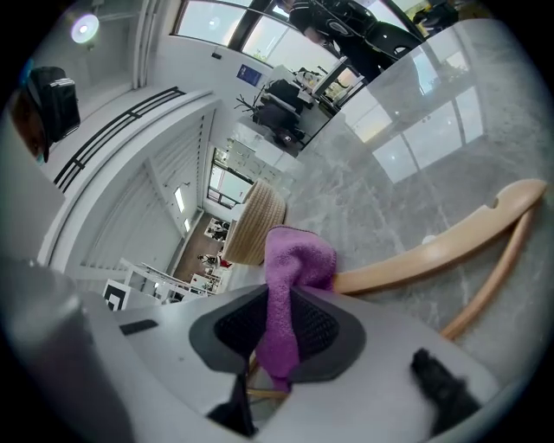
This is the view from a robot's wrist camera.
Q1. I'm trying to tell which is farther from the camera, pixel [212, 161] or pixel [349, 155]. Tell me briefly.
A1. Pixel [212, 161] is further away.

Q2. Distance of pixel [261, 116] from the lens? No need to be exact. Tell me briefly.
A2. 1.8 m, roughly.

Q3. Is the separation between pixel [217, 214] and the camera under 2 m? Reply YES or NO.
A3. NO

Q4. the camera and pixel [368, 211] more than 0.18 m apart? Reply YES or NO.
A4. NO

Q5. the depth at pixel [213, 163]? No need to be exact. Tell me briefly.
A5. That's 4.0 m.

